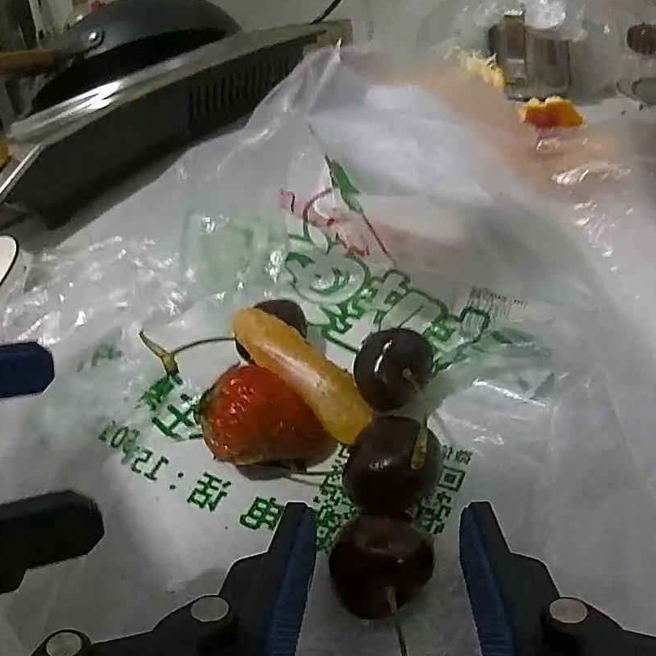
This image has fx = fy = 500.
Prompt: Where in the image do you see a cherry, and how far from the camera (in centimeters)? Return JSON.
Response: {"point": [382, 572], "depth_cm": 11}

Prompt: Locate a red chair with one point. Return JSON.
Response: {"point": null}

